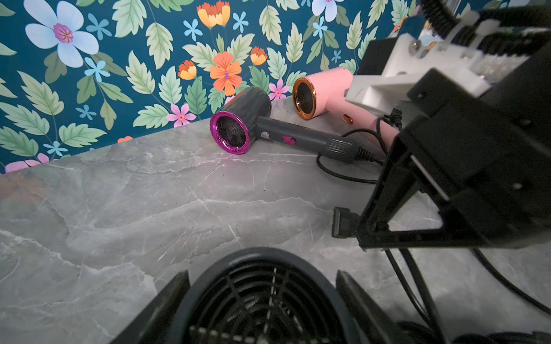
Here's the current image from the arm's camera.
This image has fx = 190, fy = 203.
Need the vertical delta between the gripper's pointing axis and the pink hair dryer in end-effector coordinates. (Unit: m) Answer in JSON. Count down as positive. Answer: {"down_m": -0.056}
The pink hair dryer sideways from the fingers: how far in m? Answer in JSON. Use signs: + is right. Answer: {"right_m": 0.096}
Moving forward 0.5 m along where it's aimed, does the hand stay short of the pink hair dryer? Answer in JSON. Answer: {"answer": false}
